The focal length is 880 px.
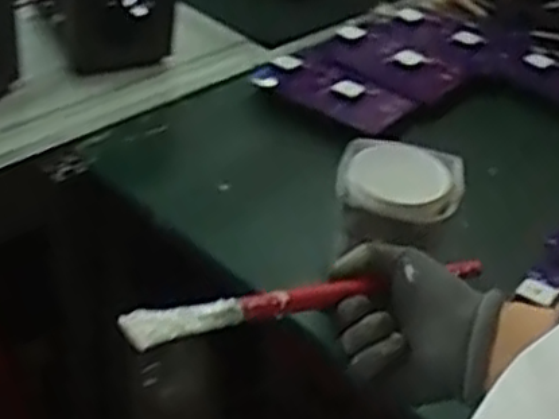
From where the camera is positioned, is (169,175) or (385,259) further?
(169,175)

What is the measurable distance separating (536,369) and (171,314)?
0.203 metres

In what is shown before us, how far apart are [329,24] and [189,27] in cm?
23.4

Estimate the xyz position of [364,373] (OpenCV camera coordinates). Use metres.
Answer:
(0.051, 0.100, 0.536)

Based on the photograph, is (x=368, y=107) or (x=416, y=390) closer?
(x=416, y=390)

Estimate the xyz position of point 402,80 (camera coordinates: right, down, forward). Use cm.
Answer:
(16.4, -17.4, 120.0)

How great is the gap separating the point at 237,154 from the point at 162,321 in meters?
0.678

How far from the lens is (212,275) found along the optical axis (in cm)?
118.3

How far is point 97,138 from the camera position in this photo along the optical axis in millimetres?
1045

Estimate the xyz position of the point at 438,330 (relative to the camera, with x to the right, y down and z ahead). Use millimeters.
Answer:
(95, 73, 533)

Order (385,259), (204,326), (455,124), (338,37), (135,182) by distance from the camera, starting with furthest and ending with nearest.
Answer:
(338,37) → (455,124) → (135,182) → (385,259) → (204,326)

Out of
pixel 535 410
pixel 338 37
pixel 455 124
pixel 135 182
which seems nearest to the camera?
pixel 535 410

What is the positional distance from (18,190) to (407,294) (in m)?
0.567

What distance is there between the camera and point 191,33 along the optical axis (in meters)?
1.213

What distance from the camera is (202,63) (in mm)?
1194

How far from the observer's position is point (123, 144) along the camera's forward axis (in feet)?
3.460

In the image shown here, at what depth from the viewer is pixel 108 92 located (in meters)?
1.108

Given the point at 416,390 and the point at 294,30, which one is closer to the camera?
the point at 416,390

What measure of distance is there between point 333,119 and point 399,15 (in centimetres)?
33.0

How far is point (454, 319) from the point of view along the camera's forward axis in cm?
53.4

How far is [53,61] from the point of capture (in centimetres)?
110.7

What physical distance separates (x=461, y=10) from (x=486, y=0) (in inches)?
1.64

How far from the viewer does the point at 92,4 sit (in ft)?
3.632
